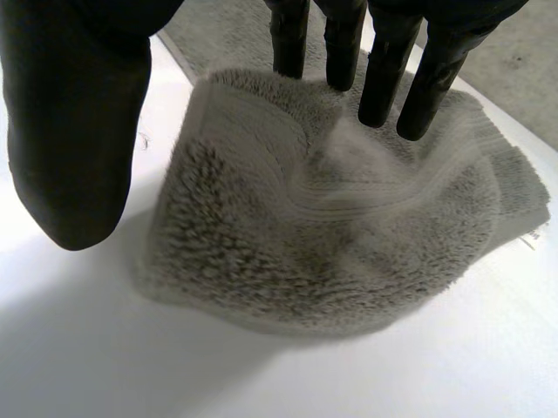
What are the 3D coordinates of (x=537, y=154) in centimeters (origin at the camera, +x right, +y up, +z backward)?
(42.0, 8.3, -54.6)

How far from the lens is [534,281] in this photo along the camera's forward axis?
240 mm

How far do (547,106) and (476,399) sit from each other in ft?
2.098

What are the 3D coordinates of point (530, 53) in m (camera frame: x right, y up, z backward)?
(0.444, 0.266, -0.593)

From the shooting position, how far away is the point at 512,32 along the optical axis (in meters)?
0.599

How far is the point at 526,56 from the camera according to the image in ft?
1.960

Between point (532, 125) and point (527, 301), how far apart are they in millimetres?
545

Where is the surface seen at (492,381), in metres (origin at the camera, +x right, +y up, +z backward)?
(0.111, -0.090, -0.174)

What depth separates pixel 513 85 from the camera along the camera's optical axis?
621 millimetres

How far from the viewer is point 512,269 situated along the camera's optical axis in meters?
0.238

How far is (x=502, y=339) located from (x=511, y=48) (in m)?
0.618

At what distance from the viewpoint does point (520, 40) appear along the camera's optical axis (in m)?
0.595

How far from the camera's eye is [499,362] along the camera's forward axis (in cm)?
18.3

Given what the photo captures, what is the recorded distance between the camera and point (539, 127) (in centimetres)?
61.8

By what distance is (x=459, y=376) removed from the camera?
0.172 m
